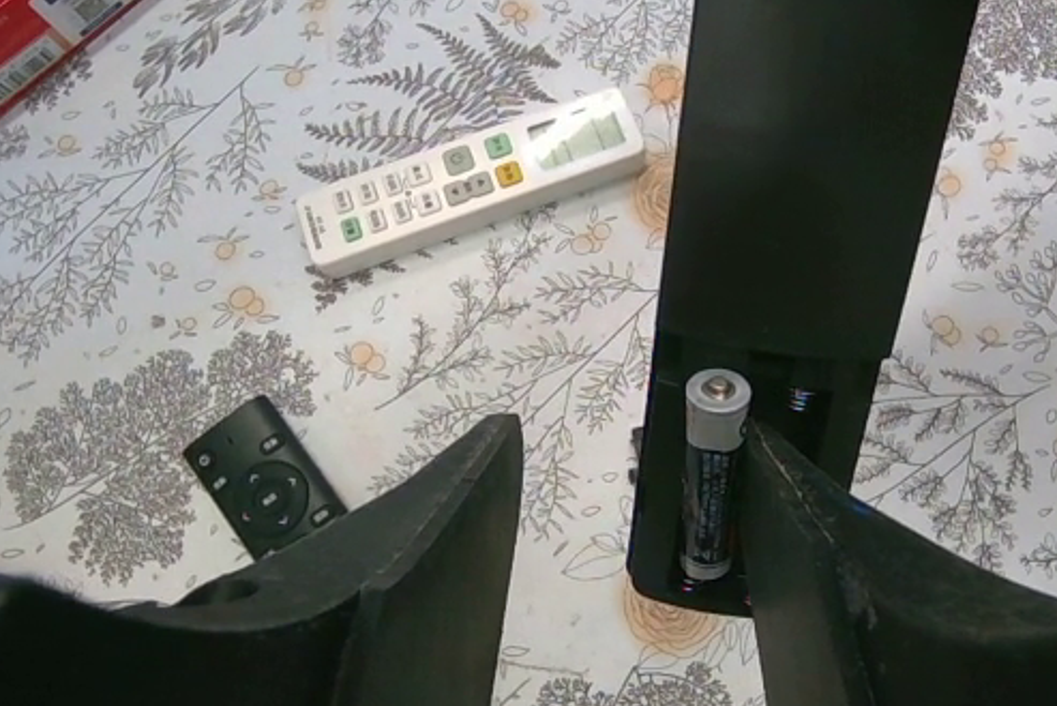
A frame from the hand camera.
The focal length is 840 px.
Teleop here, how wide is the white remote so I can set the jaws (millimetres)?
roughly 38 millimetres
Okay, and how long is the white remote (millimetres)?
Roughly 147 millimetres.
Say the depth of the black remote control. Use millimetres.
The camera is 331 millimetres from the black remote control.
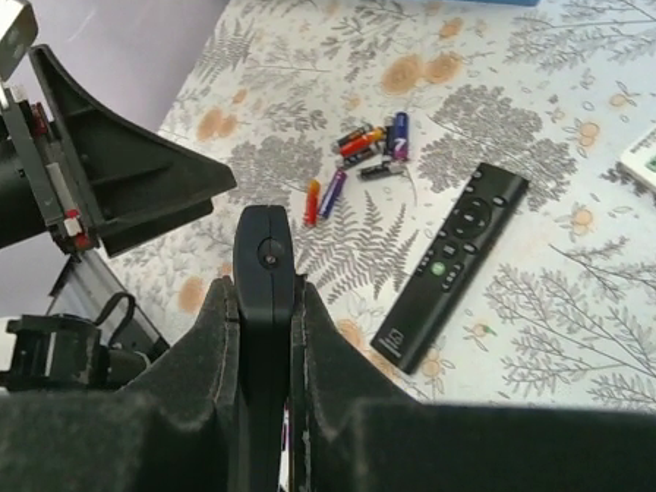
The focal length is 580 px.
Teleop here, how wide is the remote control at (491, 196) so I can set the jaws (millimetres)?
roughly 35 millimetres
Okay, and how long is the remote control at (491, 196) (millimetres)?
Roughly 149 millimetres.
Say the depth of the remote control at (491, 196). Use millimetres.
The camera is 381 millimetres from the remote control at (491, 196).
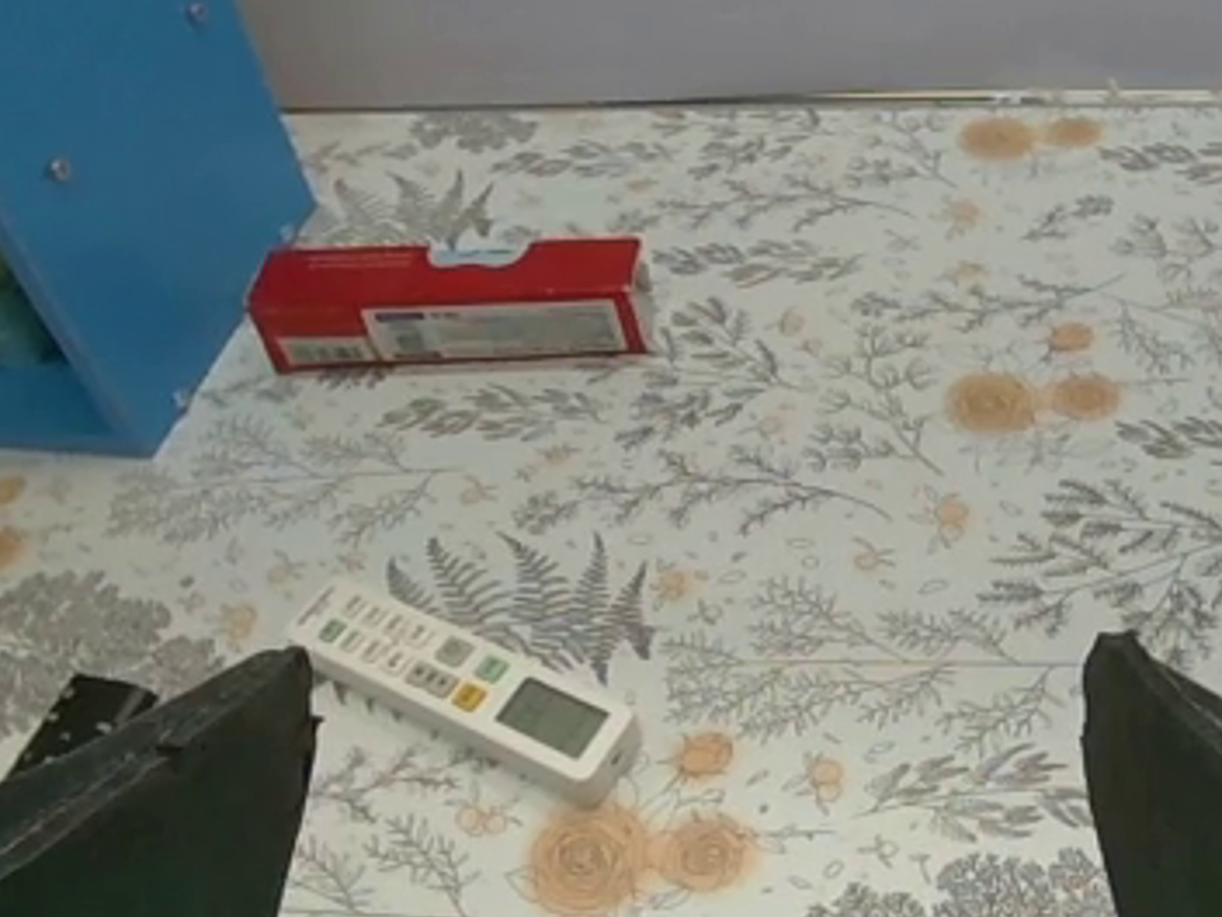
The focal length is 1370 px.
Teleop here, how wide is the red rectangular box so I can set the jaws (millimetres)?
roughly 50 millimetres
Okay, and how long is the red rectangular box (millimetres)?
Roughly 188 millimetres.
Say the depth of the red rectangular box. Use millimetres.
The camera is 617 millimetres from the red rectangular box.
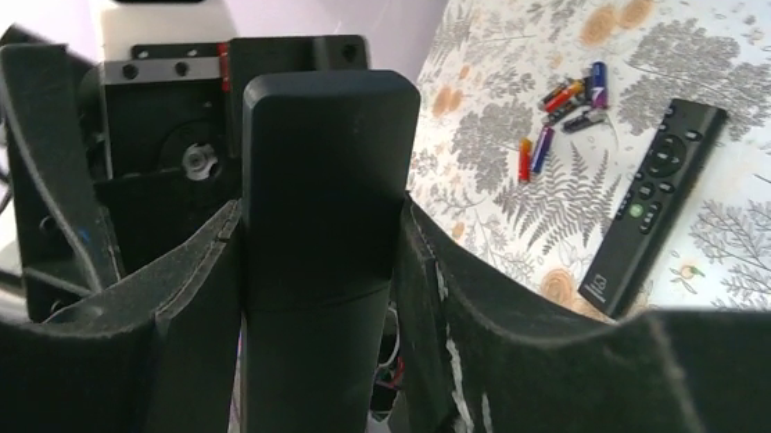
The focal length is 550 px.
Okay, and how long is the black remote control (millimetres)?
Roughly 148 millimetres.
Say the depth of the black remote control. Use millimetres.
The camera is 344 millimetres from the black remote control.
